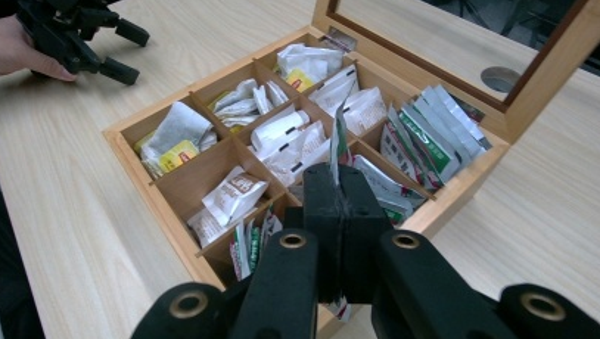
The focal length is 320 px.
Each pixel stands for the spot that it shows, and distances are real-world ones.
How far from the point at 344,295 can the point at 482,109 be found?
22.1 cm

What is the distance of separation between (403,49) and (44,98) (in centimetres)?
43.7

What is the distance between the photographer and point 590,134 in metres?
0.33

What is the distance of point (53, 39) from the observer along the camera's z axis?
35.7 cm

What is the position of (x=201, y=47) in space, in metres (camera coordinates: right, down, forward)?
(-0.141, -0.174, 0.457)

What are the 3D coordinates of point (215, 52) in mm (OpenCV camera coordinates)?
(-118, -165, 449)

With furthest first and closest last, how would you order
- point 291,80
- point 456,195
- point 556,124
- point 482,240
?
point 556,124 → point 291,80 → point 482,240 → point 456,195

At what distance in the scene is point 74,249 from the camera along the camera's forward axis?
0.932ft

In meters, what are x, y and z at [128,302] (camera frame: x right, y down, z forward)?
(-0.137, 0.107, 0.255)

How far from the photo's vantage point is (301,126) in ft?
0.91

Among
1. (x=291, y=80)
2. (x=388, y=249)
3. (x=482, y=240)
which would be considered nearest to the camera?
(x=388, y=249)

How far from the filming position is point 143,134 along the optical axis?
0.28m

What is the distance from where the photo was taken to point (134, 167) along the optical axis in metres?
0.24

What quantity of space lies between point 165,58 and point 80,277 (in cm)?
30.4

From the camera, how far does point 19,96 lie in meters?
0.41

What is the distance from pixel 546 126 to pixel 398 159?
0.713ft

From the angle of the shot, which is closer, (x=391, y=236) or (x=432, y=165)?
(x=391, y=236)

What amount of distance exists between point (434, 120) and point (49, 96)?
0.46 metres

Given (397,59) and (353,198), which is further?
(397,59)

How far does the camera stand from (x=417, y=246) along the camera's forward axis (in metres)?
0.07

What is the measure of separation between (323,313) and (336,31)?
0.26 metres

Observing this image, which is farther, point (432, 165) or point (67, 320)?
point (67, 320)

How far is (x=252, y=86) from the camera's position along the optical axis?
310mm
